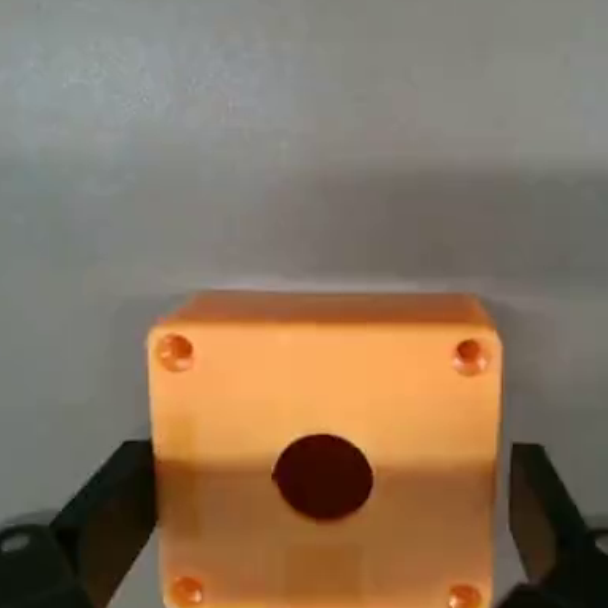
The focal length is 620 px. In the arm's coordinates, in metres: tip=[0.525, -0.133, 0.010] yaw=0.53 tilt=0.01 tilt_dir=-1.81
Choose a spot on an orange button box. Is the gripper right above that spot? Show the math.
Orange button box: pixel (323, 459)
Going straight down, the gripper lands at: (336, 452)
Error right in the image ≈ -0.002 m
Error up in the image ≈ 0.007 m
Image right, in the arm's axes = (cos(yaw), sin(yaw)) = (cos(0.53), sin(0.53)) = (0.863, 0.506)
Image up, in the arm's axes = (-sin(yaw), cos(yaw)) = (-0.506, 0.863)
Move = error right * image right + error up * image up = -0.002 * (0.863, 0.506) + 0.007 * (-0.506, 0.863) = (-0.005, 0.005) m
Target = tip + move = (0.525, -0.133) + (-0.005, 0.005) = (0.520, -0.128) m
Length of the move = sqrt((-0.005)^2 + 0.005^2) = 0.007 m
Lined up (within 0.02 m)? 0.007 < 0.02, so yes
